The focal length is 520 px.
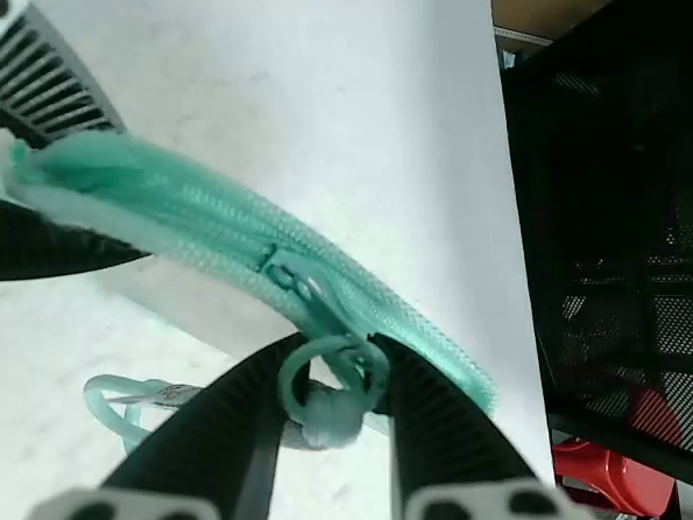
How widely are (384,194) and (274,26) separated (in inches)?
6.19

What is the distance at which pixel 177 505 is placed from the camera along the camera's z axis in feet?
0.250

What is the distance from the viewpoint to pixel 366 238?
0.441 meters

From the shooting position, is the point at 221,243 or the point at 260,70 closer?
the point at 221,243

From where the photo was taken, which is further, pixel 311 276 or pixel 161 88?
pixel 161 88

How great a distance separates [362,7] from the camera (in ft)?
1.443

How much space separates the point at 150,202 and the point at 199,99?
26.0cm

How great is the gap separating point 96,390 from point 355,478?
22.2cm

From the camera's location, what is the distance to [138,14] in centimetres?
33.5

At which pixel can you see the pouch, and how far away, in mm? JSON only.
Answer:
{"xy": [205, 216], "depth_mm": 124}

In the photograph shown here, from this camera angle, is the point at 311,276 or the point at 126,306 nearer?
the point at 311,276

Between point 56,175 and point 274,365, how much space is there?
0.236 feet

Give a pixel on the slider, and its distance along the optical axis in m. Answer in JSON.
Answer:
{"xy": [288, 268], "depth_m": 0.128}

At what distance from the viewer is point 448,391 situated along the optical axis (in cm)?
11.0

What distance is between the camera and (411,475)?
0.088 meters

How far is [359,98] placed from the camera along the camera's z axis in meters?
0.439

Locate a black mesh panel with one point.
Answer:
[623,216]

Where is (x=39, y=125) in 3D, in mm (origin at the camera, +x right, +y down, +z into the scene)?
(-75, -33, 129)

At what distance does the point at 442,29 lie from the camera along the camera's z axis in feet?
1.611

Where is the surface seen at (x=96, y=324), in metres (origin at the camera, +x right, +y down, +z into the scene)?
(-0.151, 0.039, 0.321)
